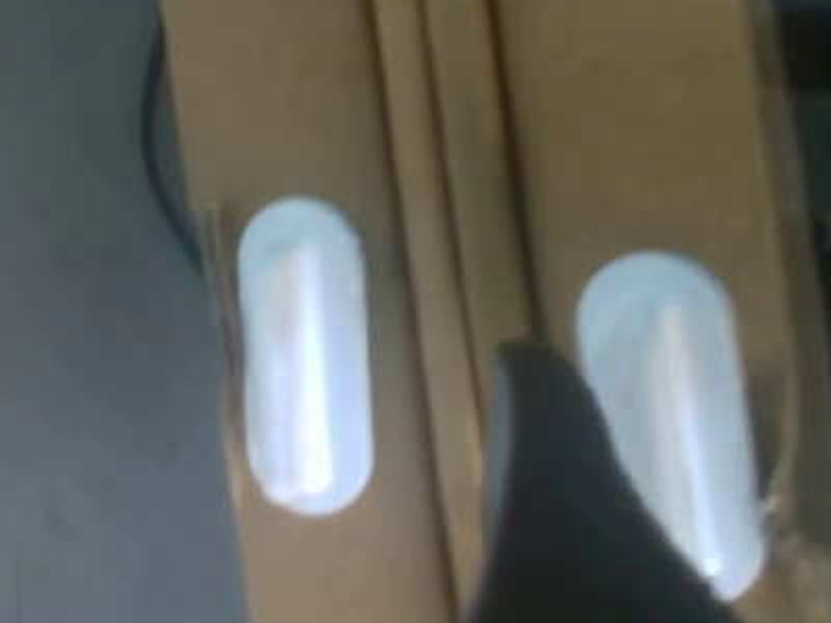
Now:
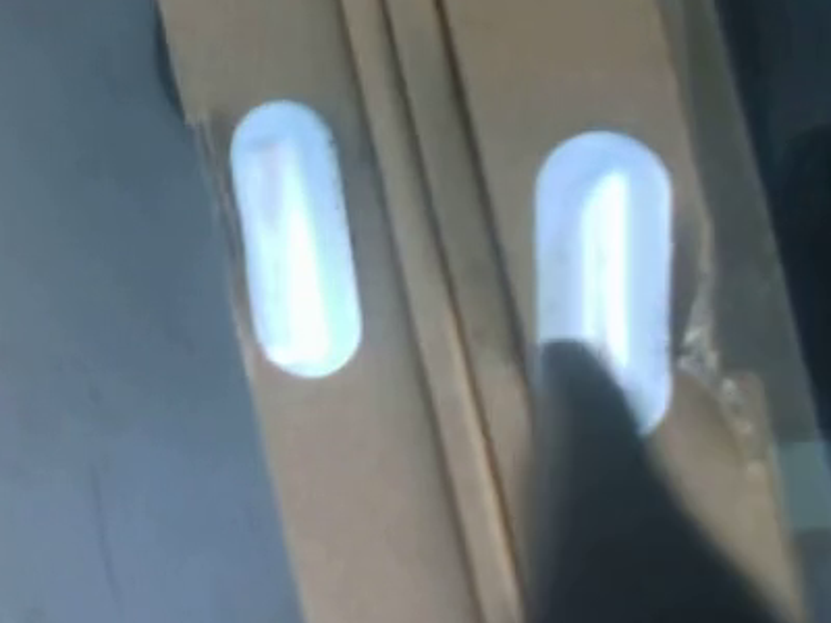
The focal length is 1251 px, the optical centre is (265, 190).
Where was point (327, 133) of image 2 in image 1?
[354, 239]
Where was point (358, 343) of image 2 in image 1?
[367, 480]
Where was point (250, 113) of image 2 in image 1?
[266, 208]
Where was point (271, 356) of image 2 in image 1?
[263, 486]
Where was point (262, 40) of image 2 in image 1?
[287, 126]
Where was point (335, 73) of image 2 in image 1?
[369, 173]
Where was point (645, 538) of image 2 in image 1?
on the gripper
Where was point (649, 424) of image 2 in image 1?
on the gripper
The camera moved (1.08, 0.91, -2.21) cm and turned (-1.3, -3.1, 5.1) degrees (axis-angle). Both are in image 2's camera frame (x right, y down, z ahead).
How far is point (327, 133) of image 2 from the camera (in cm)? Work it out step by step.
In image 1: (354, 239)
Lens distortion: small
With the camera's turn undone = (354, 239) rotated by (1.3, 3.1, -5.1) degrees = (425, 200)
Parallax in x = 425 - 327 = 98 px
Pixels from centre = 425 - 265 = 160 px
Depth = (focal length * move right - pixels from centre * move ahead) / parallax = (1251 * 1.08 - 160 * (-2.21)) / 98 = (1351.08 - (-353.6)) / 98 = 1704.68 / 98 = 17.4 cm
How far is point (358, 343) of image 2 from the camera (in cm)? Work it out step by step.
In image 1: (367, 480)
Lens distortion: small
With the camera's turn undone = (367, 480) rotated by (1.3, 3.1, -5.1) degrees = (459, 439)
Parallax in x = 459 - 358 = 101 px
Pixels from centre = 459 - 265 = 194 px
Depth = (focal length * move right - pixels from centre * move ahead) / parallax = (1251 * 1.08 - 194 * (-2.21)) / 101 = (1351.08 - (-428.74)) / 101 = 1779.82 / 101 = 17.6 cm
